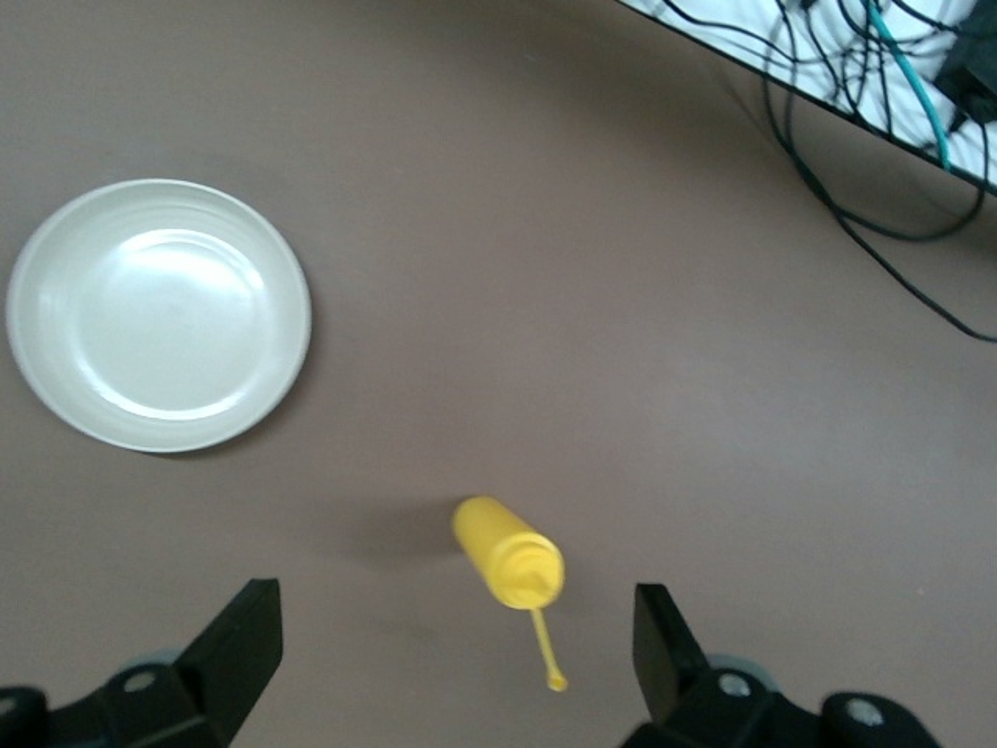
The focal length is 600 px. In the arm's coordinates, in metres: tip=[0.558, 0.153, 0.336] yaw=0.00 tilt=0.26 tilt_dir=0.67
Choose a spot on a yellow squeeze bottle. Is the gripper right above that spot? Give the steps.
Yellow squeeze bottle: pixel (517, 561)
Where the gripper would land: (400, 469)
Offset right in the picture ≈ 0.062 m
Offset up in the picture ≈ -0.043 m
Picture right, in the arm's axes = (cos(yaw), sin(yaw)) = (cos(0.00), sin(0.00)) = (1.000, 0.000)
Picture up, in the arm's axes = (-sin(yaw), cos(yaw)) = (0.000, 1.000)
Move = offset right × picture right + offset up × picture up = 0.062 × (1.000, 0.000) + (-0.043) × (0.000, 1.000) = (0.062, -0.043) m
New position = tip + move = (0.558, 0.153) + (0.062, -0.043) = (0.620, 0.110) m
Distance to move = √(0.062² + (-0.043)²) = 0.075 m
Lined up (within 0.02 m)? 0.075 ≥ 0.02, so no
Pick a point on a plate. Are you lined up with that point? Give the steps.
Plate: pixel (161, 310)
Where the gripper would land: (400, 469)
Offset right in the picture ≈ -0.178 m
Offset up in the picture ≈ 0.127 m
Picture right, in the arm's axes = (cos(yaw), sin(yaw)) = (cos(0.00), sin(0.00)) = (1.000, 0.000)
Picture up, in the arm's axes = (-sin(yaw), cos(yaw)) = (0.000, 1.000)
Move = offset right × picture right + offset up × picture up = -0.178 × (1.000, 0.000) + 0.127 × (0.000, 1.000) = (-0.178, 0.127) m
New position = tip + move = (0.558, 0.153) + (-0.178, 0.127) = (0.380, 0.280) m
Distance to move = √((-0.178)² + 0.127²) = 0.219 m
Lined up (within 0.02 m)? 0.219 ≥ 0.02, so no
